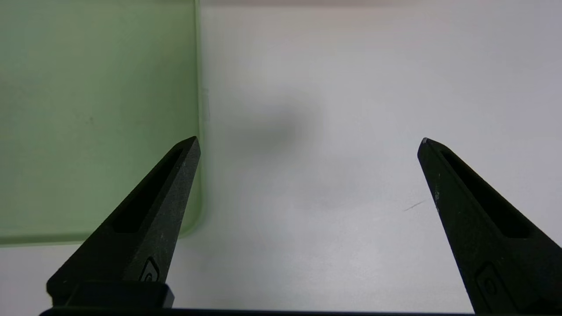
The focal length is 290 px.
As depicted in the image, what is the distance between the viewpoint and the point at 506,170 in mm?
275

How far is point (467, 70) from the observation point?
27.9cm

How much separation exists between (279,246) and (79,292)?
0.742ft

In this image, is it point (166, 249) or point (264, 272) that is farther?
point (264, 272)

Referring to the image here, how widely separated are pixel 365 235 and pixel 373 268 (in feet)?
0.107

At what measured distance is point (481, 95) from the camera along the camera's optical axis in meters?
0.278

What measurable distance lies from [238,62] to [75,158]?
7.12 inches

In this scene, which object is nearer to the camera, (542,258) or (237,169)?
(542,258)

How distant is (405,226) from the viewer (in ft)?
0.893

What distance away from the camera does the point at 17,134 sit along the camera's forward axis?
26.9 centimetres

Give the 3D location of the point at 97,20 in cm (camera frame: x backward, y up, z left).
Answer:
(-27.5, 13.6, 18.1)

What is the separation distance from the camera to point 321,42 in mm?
278

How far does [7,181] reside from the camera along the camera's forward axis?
268mm

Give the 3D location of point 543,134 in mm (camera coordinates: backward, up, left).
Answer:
(-277, 25, -255)

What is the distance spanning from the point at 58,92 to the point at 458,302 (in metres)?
0.434

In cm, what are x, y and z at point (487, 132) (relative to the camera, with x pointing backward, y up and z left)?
(-27.7, 2.7, -20.0)

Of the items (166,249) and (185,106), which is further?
(185,106)

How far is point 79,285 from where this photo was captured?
0.056 m

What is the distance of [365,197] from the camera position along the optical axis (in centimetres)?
27.3

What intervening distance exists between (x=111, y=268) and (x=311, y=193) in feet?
0.723

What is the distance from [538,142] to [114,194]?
414 millimetres
